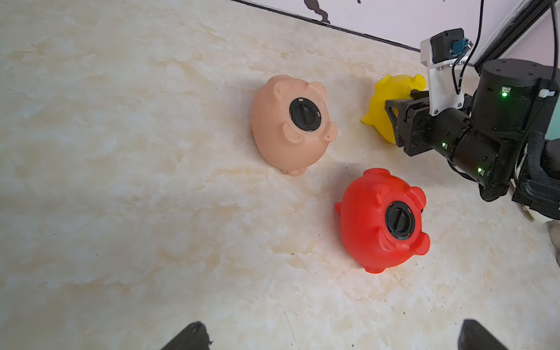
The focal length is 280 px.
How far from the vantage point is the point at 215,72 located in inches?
18.44

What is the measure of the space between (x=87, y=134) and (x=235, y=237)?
0.20 meters

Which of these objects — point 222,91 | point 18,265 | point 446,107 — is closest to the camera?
point 18,265

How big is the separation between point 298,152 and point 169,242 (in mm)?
172

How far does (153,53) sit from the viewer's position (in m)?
0.46

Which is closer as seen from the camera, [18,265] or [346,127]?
[18,265]

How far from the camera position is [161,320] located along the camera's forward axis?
0.30 m

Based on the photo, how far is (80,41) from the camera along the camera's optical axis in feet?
1.42

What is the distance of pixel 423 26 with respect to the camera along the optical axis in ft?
2.32

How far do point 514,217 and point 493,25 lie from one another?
0.58m

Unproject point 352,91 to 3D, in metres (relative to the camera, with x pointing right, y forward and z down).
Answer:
(0.146, 0.537, -0.155)

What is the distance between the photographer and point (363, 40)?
24.86 inches

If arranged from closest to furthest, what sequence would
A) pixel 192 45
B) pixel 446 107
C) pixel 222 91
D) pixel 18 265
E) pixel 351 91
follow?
pixel 18 265, pixel 446 107, pixel 222 91, pixel 192 45, pixel 351 91

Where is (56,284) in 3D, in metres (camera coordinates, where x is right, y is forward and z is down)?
(-0.200, 0.297, 0.094)

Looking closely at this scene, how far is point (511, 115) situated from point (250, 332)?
34.1 centimetres

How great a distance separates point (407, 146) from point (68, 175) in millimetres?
402

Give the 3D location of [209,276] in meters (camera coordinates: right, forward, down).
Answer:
(-0.073, 0.325, 0.104)

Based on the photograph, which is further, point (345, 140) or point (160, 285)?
point (345, 140)

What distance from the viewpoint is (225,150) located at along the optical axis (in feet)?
1.33

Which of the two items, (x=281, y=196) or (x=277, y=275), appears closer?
(x=277, y=275)

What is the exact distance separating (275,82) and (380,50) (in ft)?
1.35

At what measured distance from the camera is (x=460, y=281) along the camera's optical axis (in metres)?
0.39

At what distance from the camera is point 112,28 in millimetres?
458
